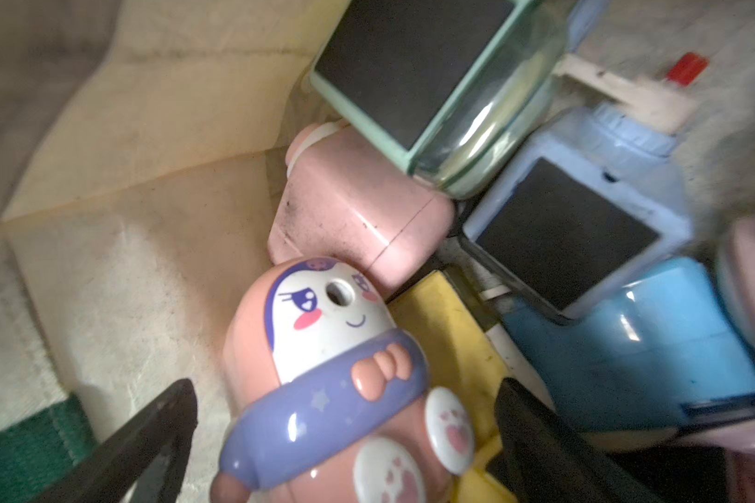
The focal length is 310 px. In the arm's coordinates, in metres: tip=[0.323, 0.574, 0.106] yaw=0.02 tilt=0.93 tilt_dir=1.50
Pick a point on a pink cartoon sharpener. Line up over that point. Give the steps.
Pink cartoon sharpener: pixel (332, 367)
Where the gripper would land: (349, 405)
Offset right in the picture: about -0.007 m
Offset up in the picture: about 0.009 m
Picture right, in the arm's axes = (cos(yaw), sin(yaw)) = (cos(0.02), sin(0.02)) = (1.000, 0.020)
Picture up, in the arm's axes = (-sin(yaw), cos(yaw)) = (-0.020, 1.000)
Move = offset right * picture right + offset up * picture up = -0.007 * (1.000, 0.020) + 0.009 * (-0.020, 1.000) = (-0.007, 0.009) m
Goal = tip + move = (0.323, 0.574) + (-0.007, 0.009) = (0.316, 0.583) m
Length of the move = sqrt((-0.007)^2 + 0.009^2) = 0.011 m
Lined up before moving (within 0.02 m)? 0.011 < 0.02, so yes
